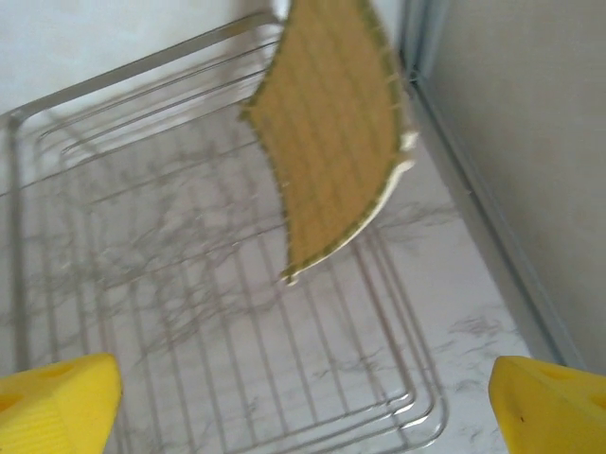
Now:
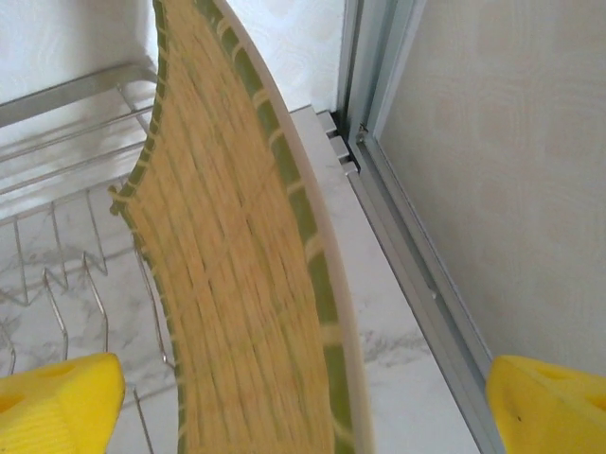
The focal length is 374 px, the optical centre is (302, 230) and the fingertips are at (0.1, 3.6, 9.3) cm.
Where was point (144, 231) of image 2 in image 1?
[262, 128]
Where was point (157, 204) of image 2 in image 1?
[275, 105]
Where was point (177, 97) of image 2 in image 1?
[300, 24]
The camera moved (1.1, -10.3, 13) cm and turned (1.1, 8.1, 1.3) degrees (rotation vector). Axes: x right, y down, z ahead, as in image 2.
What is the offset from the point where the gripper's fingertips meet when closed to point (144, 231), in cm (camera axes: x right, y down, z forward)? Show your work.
In image 1: (262, 128)
Lens distortion: small
Corrected for the turn = (262, 128) rotated by (-1.1, -8.1, -1.3) degrees = (205, 135)
Shift in y = 135 - 231 = -96 px
Pixels from centre = 135 - 230 = -95 px
Depth = (focal length × move down - pixels from centre × move ahead) / shift = (374 × (-10.3) - (-95) × 13) / (-96) = (-3852.2 - (-1235)) / (-96) = -2617.2 / (-96) = 27.3 cm
Right of the camera = (x - centre x) × depth / focal length = (144 - 302) × 27.3 / 374 = -11.5 cm
Down from the camera = (y - centre y) × depth / focal length = (231 - 230) × 27.3 / 374 = 0.1 cm
From the fingertips = (right, down, depth) - fingertips = (-11.5, 0.1, 27.3) - (0.1, 3.6, 9.3) = (-11.6, -3.5, 18.0) cm
Between the fingers? no
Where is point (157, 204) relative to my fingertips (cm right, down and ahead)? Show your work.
In image 1: (275, 105)
Lens distortion: small
Corrected for the turn = (275, 105) rotated by (-1.1, -8.1, -1.3) degrees = (218, 112)
Shift in y = 112 - 204 = -92 px
Pixels from centre = 112 - 230 = -118 px
Depth = (focal length × move down - pixels from centre × move ahead) / shift = (374 × (-10.3) - (-118) × 13) / (-92) = (-3852.2 - (-1534)) / (-92) = -2318.2 / (-92) = 25.2 cm
Right of the camera = (x - centre x) × depth / focal length = (157 - 302) × 25.2 / 374 = -9.8 cm
Down from the camera = (y - centre y) × depth / focal length = (204 - 230) × 25.2 / 374 = -1.8 cm
From the fingertips = (right, down, depth) - fingertips = (-9.8, -1.8, 25.2) - (0.1, 3.6, 9.3) = (-9.9, -5.4, 15.9) cm
Between the fingers? no
